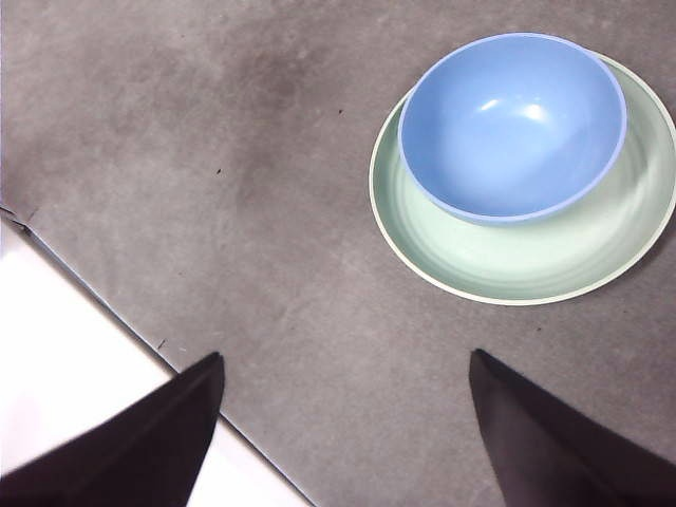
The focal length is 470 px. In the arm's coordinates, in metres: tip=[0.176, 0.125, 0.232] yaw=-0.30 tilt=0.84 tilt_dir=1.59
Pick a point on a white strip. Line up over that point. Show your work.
White strip: at (63, 329)
Spot straight below the gripper: (454, 425)
Offset right in the image ≈ -0.333 m
Offset up in the image ≈ 0.085 m
Image right, in the arm's axes = (cos(yaw), sin(yaw)) = (cos(-0.30), sin(-0.30)) = (0.955, -0.296)
Image up, in the arm's axes = (-sin(yaw), cos(yaw)) = (0.296, 0.955)
Move = offset right * image right + offset up * image up = -0.333 * (0.955, -0.296) + 0.085 * (0.296, 0.955) = (-0.293, 0.180) m
Goal = tip + move = (0.176, 0.125) + (-0.293, 0.180) = (-0.117, 0.305) m
Distance to move = sqrt((-0.293)^2 + 0.180^2) = 0.344 m
Lined up to begin with (within 0.02 m)? 0.344 >= 0.02, so no
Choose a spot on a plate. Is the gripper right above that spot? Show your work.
Plate: at (507, 269)
Spot straight below the gripper: (454, 425)
Offset right in the image ≈ 0.046 m
Offset up in the image ≈ 0.100 m
Image right, in the arm's axes = (cos(yaw), sin(yaw)) = (cos(-0.30), sin(-0.30)) = (0.955, -0.296)
Image up, in the arm's axes = (-sin(yaw), cos(yaw)) = (0.296, 0.955)
Move = offset right * image right + offset up * image up = 0.046 * (0.955, -0.296) + 0.100 * (0.296, 0.955) = (0.074, 0.082) m
Goal = tip + move = (0.176, 0.125) + (0.074, 0.082) = (0.250, 0.207) m
Distance to move = sqrt(0.074^2 + 0.082^2) = 0.110 m
Lined up (within 0.02 m)? 0.110 >= 0.02, so no
